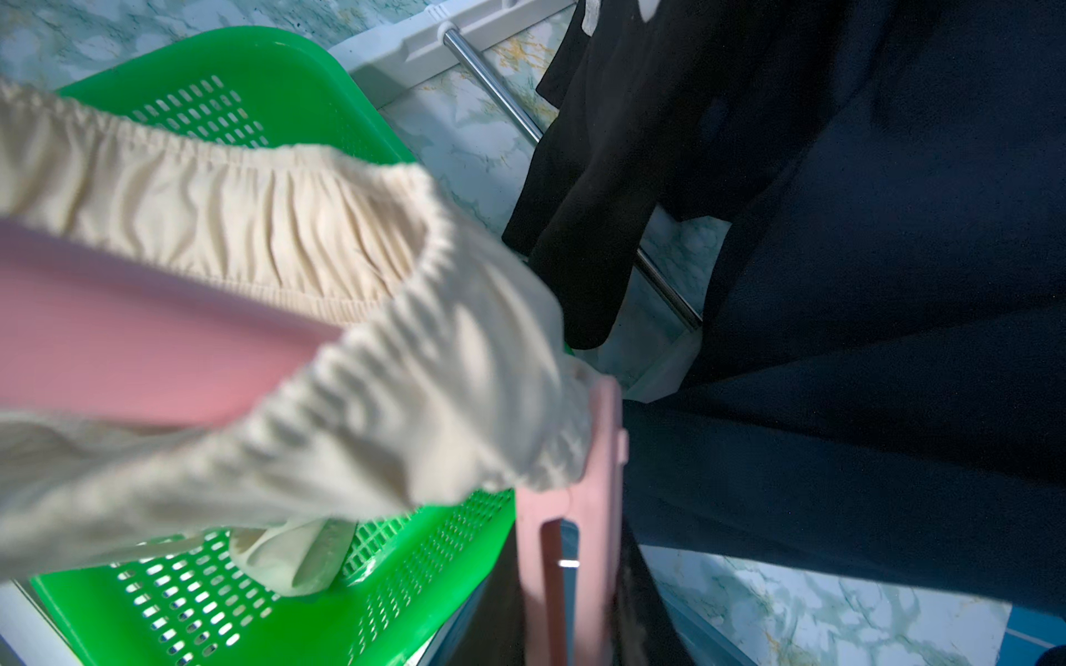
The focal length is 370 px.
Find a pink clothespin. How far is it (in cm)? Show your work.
Position in the image: (586, 503)
Opposite edges: (516, 517), (620, 525)
Span in pixels = √((620 - 516)² + (525 - 517)²) = 104 px
True span ≈ 2.0 cm
Depth = focal length · true span / span in pixels = 370 · 2.0 / 104 = 7.1 cm
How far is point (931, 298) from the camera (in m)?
0.14
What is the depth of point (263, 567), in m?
0.22
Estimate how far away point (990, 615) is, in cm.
36.6
